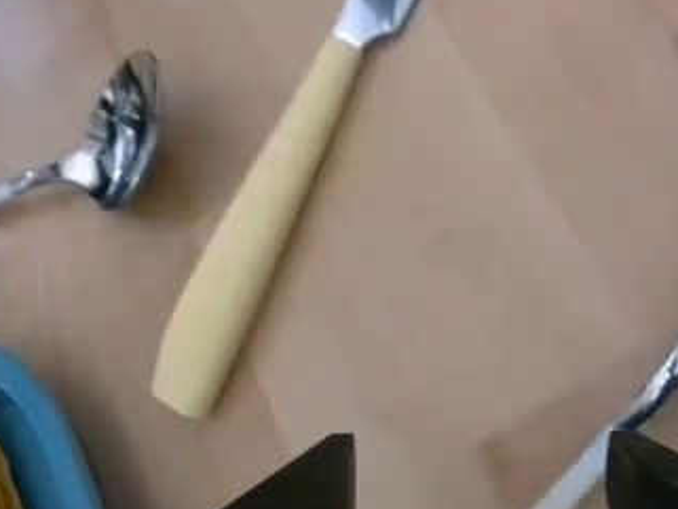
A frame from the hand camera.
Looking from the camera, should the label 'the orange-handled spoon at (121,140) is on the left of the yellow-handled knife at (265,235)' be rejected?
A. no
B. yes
A.

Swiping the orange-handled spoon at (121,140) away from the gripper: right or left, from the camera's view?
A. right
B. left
B.

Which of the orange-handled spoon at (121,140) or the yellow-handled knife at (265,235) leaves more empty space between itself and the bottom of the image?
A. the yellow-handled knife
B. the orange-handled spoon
B.

